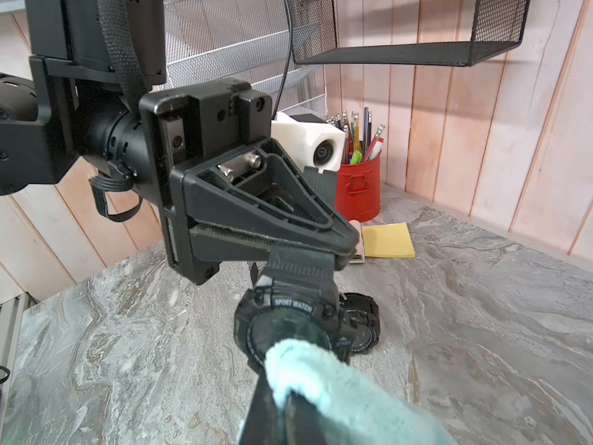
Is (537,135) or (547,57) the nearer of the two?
(547,57)

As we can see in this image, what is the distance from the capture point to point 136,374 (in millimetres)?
390

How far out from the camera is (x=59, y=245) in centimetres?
57.5

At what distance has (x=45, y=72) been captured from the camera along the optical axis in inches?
5.77

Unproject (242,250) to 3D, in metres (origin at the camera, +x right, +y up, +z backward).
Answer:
(-0.028, -0.013, -0.151)

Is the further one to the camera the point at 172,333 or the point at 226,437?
the point at 172,333

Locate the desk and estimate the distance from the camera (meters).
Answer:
(537, 343), 0.345 meters

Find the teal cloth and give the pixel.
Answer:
[361,416]

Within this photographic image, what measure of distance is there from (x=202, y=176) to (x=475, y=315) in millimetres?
384

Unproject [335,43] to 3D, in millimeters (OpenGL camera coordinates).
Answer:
(81, 356, -621)

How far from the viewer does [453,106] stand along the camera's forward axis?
515 mm

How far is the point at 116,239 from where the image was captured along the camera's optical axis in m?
0.635

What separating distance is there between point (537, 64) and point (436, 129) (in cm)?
16.8

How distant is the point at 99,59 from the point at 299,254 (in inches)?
5.61

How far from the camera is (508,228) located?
51.5 cm

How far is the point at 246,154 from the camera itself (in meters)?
0.158

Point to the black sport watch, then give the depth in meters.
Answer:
(290, 319), 0.122 meters

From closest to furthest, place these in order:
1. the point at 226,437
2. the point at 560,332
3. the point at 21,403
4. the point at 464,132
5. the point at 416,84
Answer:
the point at 226,437 < the point at 560,332 < the point at 21,403 < the point at 464,132 < the point at 416,84

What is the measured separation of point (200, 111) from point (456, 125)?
51.5 cm

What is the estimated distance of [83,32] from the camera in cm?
14.3
